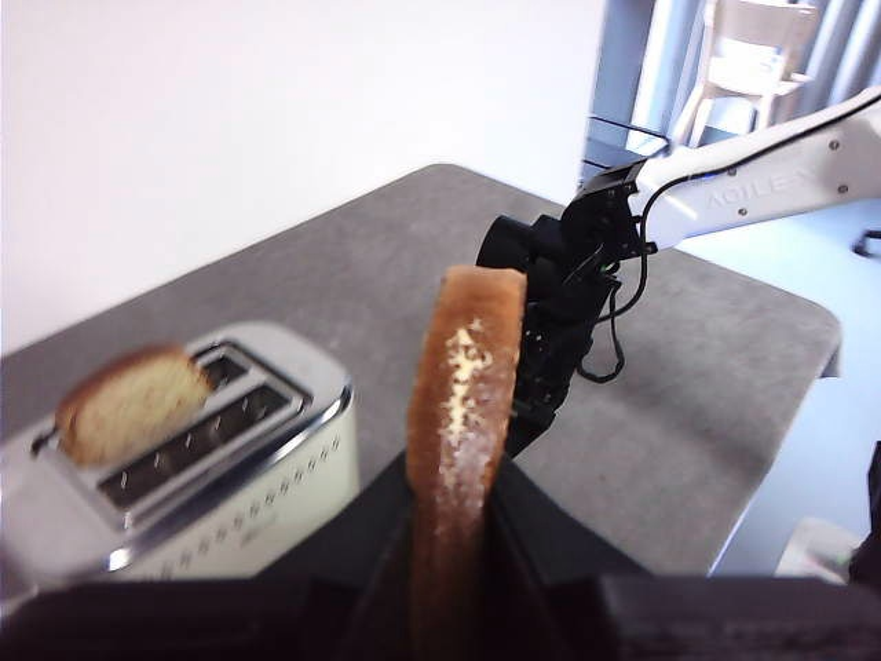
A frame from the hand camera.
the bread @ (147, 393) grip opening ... 6.5 centimeters
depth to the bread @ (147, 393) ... 46.1 centimeters
